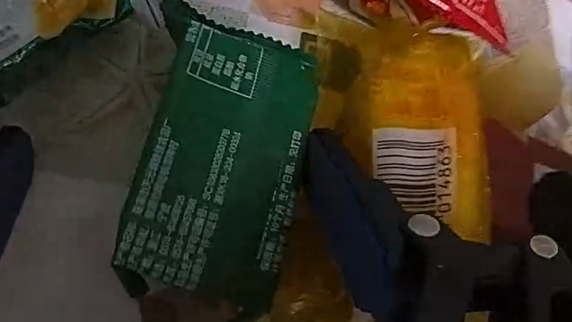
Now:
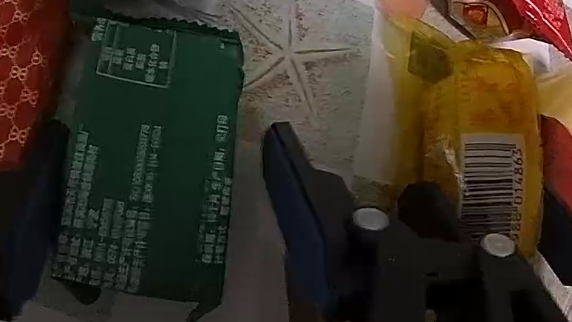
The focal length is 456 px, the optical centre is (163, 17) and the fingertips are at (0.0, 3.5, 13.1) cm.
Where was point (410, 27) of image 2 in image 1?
[300, 27]
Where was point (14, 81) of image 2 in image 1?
out of view
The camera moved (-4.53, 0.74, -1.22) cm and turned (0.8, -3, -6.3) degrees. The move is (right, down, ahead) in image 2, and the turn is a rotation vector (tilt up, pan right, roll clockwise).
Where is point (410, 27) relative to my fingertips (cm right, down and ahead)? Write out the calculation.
In image 1: (300, 27)
Lens distortion: too large to triangulate
Depth by eye ≈ 16.6 cm
Right of the camera ≈ 10.1 cm
Down from the camera ≈ 0.4 cm
Offset = (right, down, depth) - fingertips = (10.1, 0.4, 16.6) - (0.0, 3.5, 13.1) = (10.1, -3.1, 3.5) cm
Between the fingers? no
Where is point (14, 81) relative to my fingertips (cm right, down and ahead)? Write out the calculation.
In image 1: out of view, so can't triangulate
Depth by eye ≈ 12.2 cm
Right of the camera ≈ -4.2 cm
Down from the camera ≈ 1.8 cm
Offset = (right, down, depth) - fingertips = (-4.2, 1.8, 12.2) - (0.0, 3.5, 13.1) = (-4.2, -1.7, -0.9) cm
Between the fingers? no
